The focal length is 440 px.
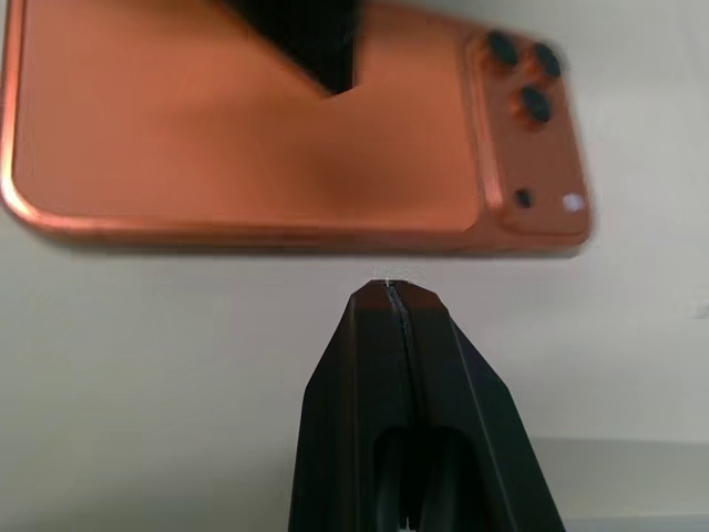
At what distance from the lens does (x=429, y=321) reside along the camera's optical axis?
7.3 cm

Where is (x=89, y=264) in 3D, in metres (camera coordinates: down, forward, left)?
(0.000, 0.108, 0.065)

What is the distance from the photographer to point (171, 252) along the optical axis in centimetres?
11.5

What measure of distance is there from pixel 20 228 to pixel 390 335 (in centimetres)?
9.2

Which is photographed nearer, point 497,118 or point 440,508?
point 440,508

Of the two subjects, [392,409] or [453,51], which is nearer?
[392,409]

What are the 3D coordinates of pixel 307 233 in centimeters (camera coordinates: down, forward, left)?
(-0.9, 12.0, 1.1)

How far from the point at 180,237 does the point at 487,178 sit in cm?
10.7

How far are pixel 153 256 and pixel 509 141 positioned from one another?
12.9 cm

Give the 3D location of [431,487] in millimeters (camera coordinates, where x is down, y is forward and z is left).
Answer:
(31, 60, -11)

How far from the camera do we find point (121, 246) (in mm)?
111

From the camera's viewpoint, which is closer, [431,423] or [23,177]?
[431,423]

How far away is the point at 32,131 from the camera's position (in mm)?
104

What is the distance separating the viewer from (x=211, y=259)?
0.115m

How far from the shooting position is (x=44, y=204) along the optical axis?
0.337 ft

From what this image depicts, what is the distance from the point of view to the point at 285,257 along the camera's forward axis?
0.392 ft

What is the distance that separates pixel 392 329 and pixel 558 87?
0.159 meters

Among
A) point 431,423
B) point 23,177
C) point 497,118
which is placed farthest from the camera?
point 497,118

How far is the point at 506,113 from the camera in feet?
0.542

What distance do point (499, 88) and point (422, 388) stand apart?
0.469ft

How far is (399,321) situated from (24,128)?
0.101 metres

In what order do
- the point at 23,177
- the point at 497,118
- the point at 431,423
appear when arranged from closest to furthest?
the point at 431,423 → the point at 23,177 → the point at 497,118

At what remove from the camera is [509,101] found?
167mm
